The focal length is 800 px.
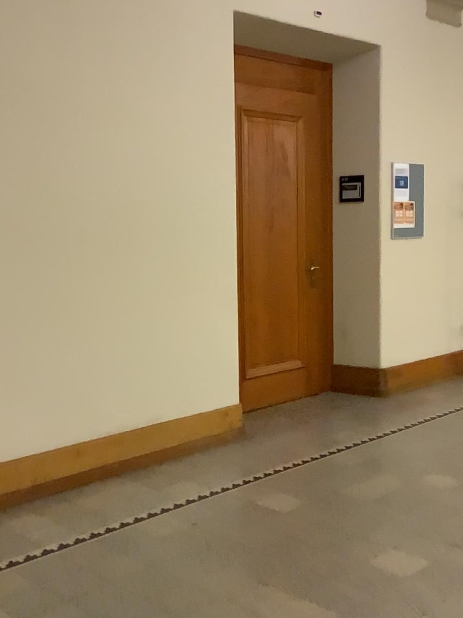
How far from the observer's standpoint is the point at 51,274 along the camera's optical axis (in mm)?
4160

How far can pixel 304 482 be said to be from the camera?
4206mm

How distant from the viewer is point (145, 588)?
3.03 meters

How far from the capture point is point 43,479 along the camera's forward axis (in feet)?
13.7

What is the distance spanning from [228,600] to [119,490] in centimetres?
136

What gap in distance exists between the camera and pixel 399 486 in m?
4.12

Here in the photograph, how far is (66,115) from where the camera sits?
416cm

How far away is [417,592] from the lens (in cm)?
296

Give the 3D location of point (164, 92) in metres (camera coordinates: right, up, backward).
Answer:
(-0.39, 1.26, -4.64)

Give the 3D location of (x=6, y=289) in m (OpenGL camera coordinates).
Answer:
(-1.12, 0.10, -3.97)

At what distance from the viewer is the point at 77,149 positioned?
13.9 ft

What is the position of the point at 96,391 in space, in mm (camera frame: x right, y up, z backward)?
(-743, -454, -4432)

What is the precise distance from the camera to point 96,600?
9.66 ft
